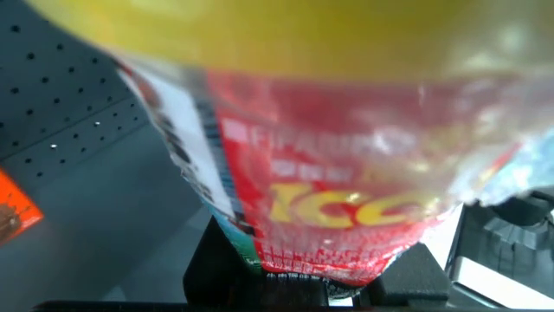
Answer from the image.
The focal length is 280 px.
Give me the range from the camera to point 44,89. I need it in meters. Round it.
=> 0.26 meters
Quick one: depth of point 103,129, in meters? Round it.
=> 0.34 meters
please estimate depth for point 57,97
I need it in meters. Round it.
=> 0.27 meters
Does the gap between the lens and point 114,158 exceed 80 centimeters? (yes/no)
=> No
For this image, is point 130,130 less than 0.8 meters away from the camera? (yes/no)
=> Yes
